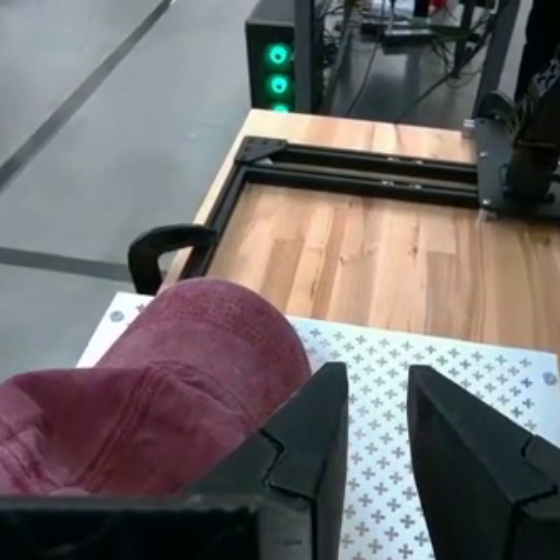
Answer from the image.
How would you describe where the maroon hat at (155, 415) is, relative to the fingers, on all three gripper axes? Roughly is fine. Spell it out.

Left ten centimetres, then down nine centimetres, then forward thirteen centimetres

